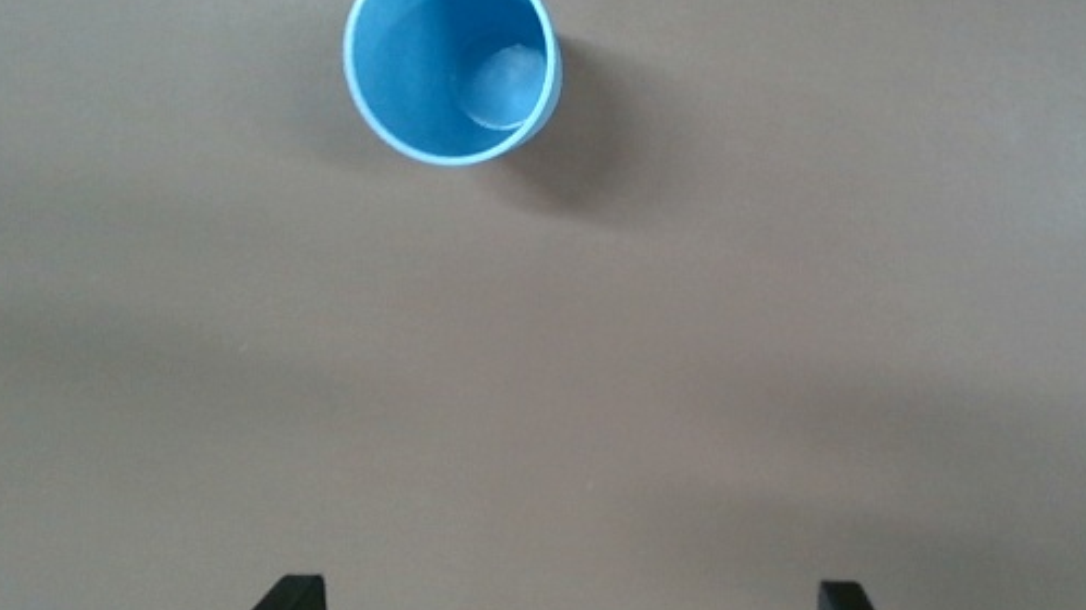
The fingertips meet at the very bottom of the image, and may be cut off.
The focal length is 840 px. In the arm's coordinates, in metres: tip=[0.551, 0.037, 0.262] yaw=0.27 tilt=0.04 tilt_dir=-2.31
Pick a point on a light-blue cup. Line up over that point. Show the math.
Light-blue cup: pixel (452, 64)
Going straight down, the gripper lands at: (626, 339)
Gap right in the picture ≈ -0.082 m
Gap up in the picture ≈ 0.138 m
Picture right, in the arm's axes = (cos(yaw), sin(yaw)) = (cos(0.27), sin(0.27)) = (0.964, 0.267)
Picture up, in the arm's axes = (-sin(yaw), cos(yaw)) = (-0.267, 0.964)
Move = gap right · picture right + gap up · picture up = -0.082 · (0.964, 0.267) + 0.138 · (-0.267, 0.964) = (-0.116, 0.111) m
New position = tip + move = (0.551, 0.037) + (-0.116, 0.111) = (0.435, 0.148) m
Distance to move = √((-0.116)² + 0.111²) = 0.161 m
Lined up already (within 0.02 m)? 0.161 ≥ 0.02, so no
